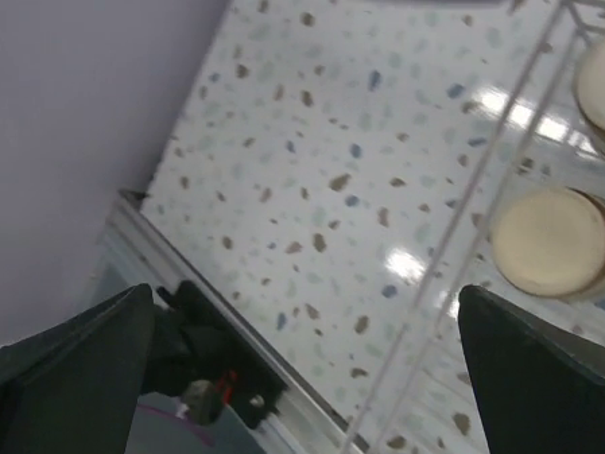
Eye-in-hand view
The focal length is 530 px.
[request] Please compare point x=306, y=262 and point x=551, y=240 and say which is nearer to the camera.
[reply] point x=551, y=240
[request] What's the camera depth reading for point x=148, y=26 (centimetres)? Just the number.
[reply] 66.8
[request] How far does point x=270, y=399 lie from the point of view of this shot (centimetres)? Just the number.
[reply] 57.3
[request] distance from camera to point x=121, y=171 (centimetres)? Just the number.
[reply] 76.4
